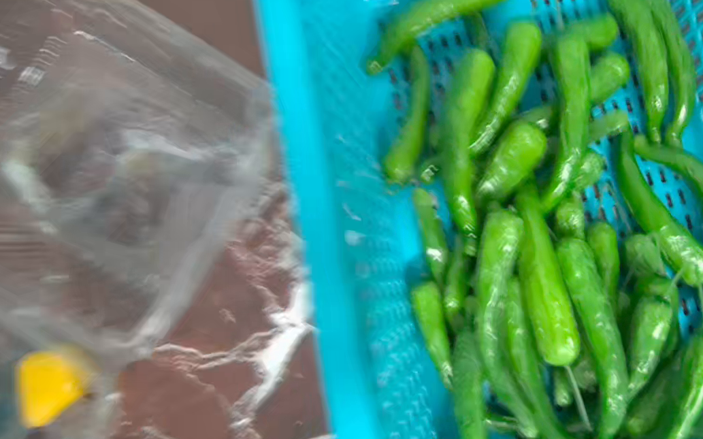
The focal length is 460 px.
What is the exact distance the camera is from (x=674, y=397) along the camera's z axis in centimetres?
20.1

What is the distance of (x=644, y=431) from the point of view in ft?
0.693

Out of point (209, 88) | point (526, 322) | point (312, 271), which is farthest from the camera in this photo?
point (209, 88)

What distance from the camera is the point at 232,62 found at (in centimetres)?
29.8

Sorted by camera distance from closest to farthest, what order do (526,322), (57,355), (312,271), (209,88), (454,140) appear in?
(312,271) < (526,322) < (454,140) < (57,355) < (209,88)

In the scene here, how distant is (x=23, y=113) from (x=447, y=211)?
0.247 metres

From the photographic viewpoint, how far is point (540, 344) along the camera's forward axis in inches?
8.67

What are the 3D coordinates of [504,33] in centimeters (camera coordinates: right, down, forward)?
(9.2, -10.4, 25.8)

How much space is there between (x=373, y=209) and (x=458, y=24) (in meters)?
0.137

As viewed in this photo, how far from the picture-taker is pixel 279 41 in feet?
0.616

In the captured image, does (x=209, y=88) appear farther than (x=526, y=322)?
Yes

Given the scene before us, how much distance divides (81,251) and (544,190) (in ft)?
0.850

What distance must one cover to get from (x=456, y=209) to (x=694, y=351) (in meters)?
0.140

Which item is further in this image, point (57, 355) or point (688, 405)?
point (57, 355)

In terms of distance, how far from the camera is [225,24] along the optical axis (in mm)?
302

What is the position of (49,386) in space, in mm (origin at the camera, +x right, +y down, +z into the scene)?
(-140, 75, 260)

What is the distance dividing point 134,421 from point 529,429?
208 mm

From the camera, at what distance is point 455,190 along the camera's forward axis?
0.814 feet

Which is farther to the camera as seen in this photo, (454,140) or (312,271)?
(454,140)

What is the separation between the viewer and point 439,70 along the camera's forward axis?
284mm

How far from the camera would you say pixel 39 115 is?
1.002ft

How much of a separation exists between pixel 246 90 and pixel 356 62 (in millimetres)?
68

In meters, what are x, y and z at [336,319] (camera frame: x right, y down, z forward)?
(-0.003, 0.034, 0.172)
